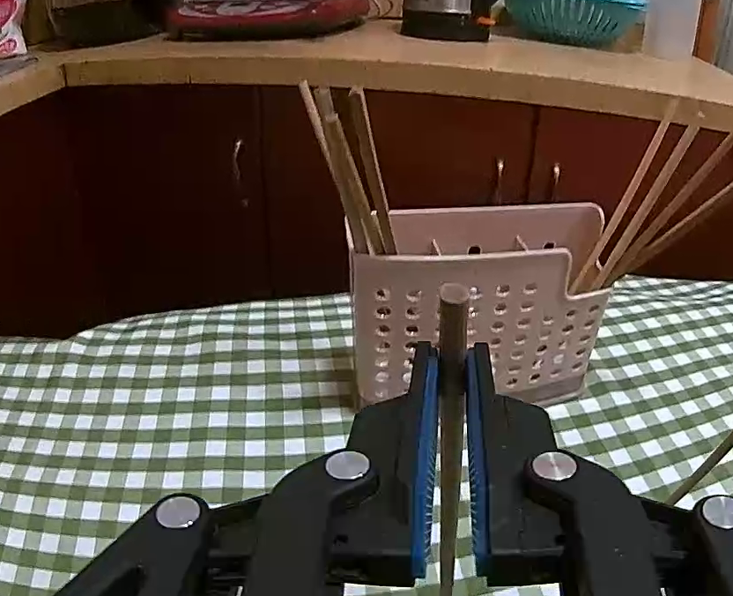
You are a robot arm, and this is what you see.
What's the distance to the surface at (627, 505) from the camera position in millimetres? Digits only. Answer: 69
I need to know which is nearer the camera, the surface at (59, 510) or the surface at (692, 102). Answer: surface at (59, 510)
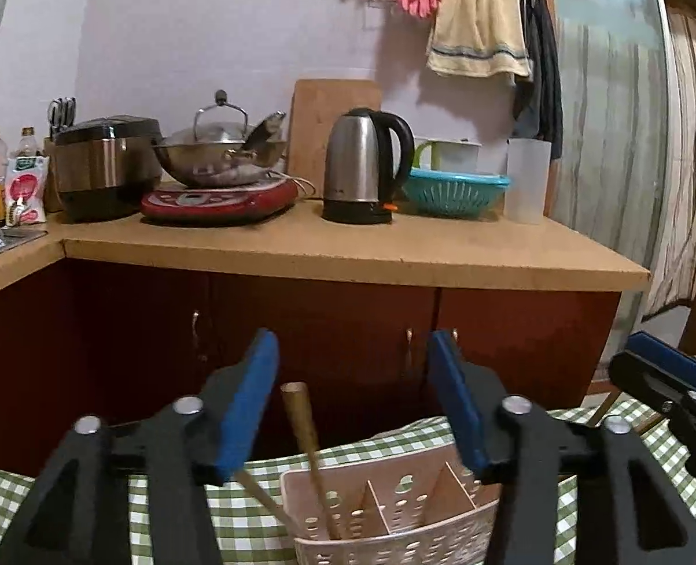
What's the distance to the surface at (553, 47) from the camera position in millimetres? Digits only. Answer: 729
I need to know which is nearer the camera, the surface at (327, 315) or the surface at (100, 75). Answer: surface at (327, 315)
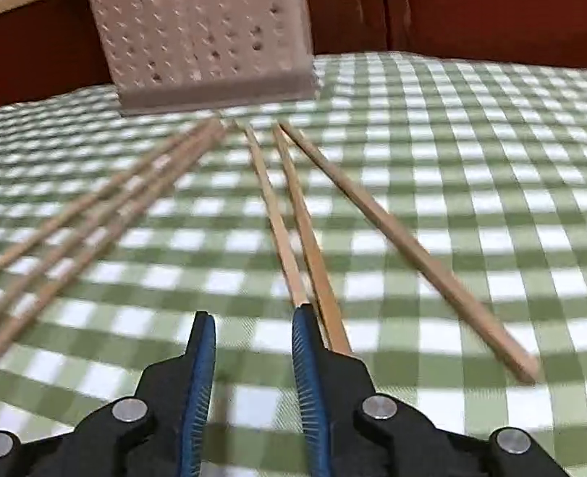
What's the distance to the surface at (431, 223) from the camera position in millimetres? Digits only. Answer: 198
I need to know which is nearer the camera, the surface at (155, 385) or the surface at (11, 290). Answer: surface at (155, 385)
